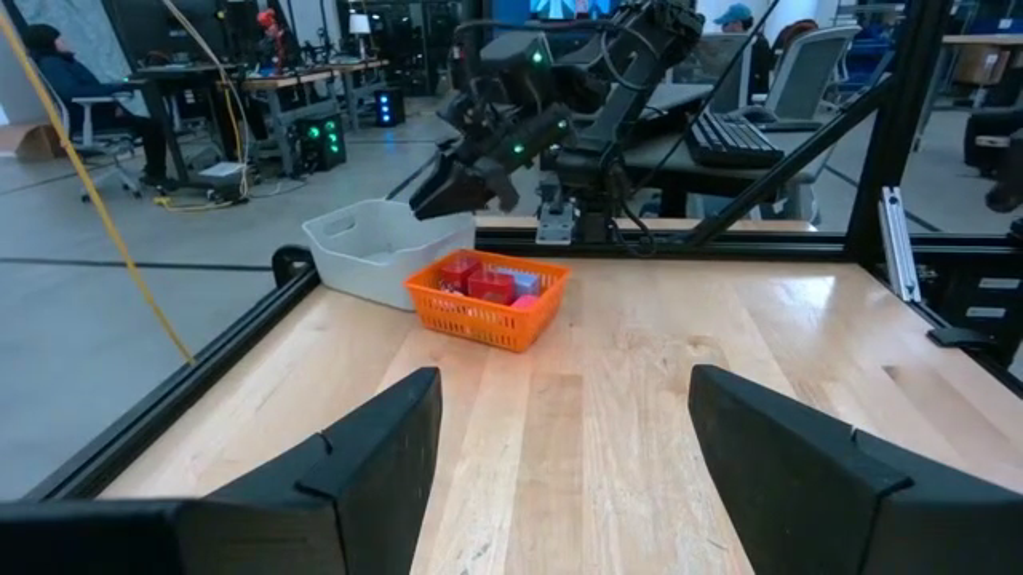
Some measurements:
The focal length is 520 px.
est. length of the basket near x=456, y=313 - 16 centimeters.
real distance the basket near x=456, y=313 to the white bin near x=374, y=245 - 29 centimeters.
